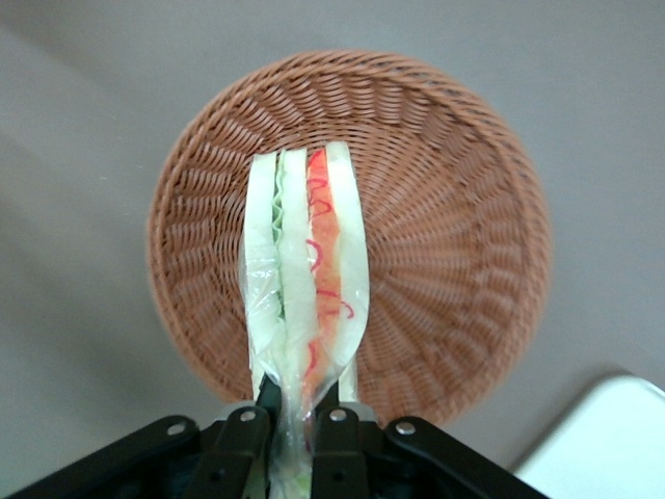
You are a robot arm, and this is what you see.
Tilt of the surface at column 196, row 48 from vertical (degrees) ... 90
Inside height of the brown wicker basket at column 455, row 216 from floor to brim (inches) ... 1.8
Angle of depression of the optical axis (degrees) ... 79
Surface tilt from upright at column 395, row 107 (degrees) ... 28
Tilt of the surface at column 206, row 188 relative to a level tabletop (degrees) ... 64
